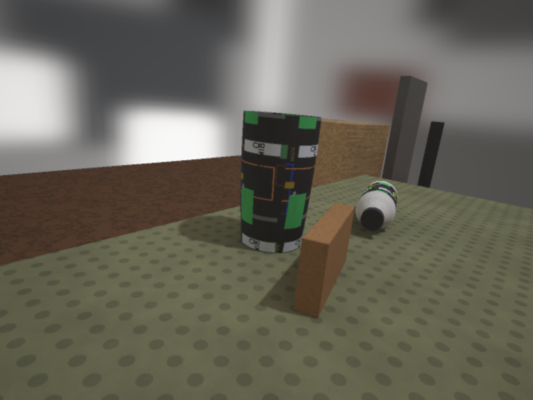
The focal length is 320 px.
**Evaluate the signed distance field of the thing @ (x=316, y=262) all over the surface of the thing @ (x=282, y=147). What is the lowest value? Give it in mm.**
32

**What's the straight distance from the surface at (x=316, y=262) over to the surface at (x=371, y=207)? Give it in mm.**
220

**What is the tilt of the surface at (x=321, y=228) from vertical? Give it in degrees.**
90

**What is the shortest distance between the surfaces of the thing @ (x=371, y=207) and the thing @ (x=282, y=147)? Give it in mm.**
85

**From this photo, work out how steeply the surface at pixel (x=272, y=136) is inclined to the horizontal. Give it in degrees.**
89

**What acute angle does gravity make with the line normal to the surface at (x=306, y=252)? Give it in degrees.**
90

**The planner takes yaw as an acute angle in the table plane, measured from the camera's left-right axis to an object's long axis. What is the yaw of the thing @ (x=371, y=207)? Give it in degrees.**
67

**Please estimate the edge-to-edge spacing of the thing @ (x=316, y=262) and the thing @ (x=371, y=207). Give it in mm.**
87

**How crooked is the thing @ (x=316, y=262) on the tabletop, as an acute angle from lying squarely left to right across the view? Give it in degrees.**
66

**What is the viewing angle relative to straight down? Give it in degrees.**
74

